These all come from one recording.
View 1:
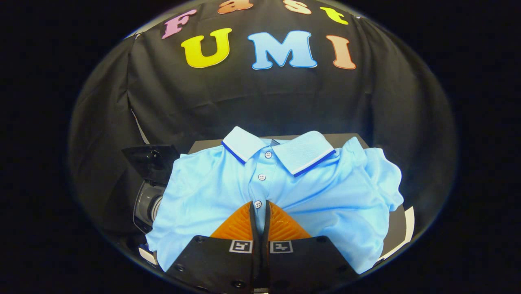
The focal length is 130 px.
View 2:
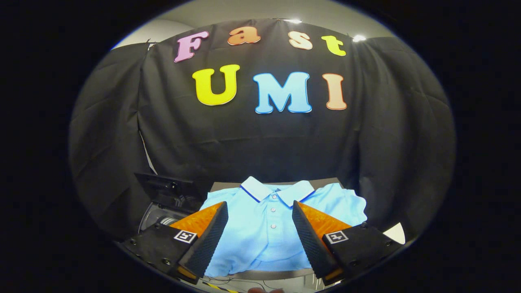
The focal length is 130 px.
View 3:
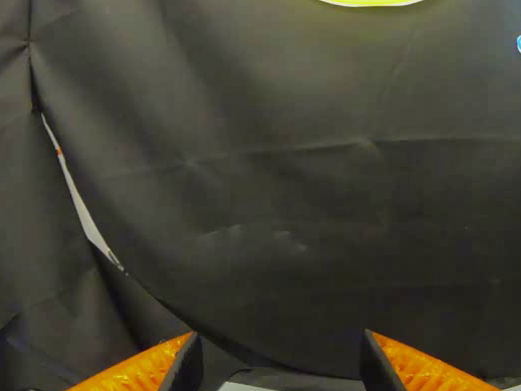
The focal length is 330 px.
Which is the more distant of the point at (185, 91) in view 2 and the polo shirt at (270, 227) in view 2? The point at (185, 91) in view 2, by depth.
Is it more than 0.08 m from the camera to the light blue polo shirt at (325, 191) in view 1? yes
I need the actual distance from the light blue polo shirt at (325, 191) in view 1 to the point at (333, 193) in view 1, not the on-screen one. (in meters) That's roughly 0.010 m.
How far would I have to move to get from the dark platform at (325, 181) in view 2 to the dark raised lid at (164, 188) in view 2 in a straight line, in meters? It comes to 0.566 m.
